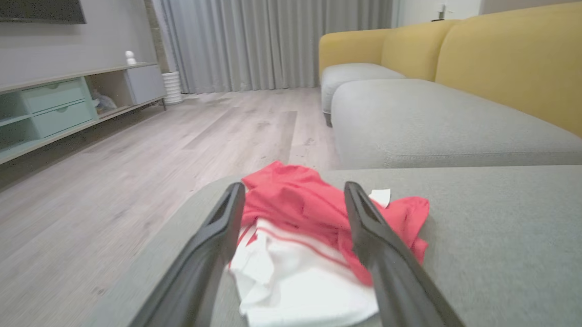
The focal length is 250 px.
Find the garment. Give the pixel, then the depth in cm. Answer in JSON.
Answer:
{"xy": [304, 243], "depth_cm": 24.6}

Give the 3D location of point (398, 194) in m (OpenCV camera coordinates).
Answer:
(0.154, 0.044, 0.352)

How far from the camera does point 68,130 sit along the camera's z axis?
1.658 meters

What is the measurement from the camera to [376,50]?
2591mm

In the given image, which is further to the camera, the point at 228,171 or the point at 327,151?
the point at 327,151

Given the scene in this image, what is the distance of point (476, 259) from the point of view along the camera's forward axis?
230 millimetres

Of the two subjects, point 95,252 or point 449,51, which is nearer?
point 95,252

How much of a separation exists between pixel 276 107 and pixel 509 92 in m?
1.954

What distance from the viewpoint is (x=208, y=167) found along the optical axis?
54.59 inches

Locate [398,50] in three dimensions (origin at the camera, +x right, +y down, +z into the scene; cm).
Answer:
(88.8, -92.8, 205.5)

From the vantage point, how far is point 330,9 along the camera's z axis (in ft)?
10.661

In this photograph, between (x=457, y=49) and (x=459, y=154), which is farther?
(x=457, y=49)

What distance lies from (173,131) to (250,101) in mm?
1131

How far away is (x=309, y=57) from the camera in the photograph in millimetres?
3506

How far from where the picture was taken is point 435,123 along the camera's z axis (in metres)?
0.672

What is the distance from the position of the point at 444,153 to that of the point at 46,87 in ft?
7.064

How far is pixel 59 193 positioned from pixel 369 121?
1.529 m

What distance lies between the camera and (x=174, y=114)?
102.43 inches
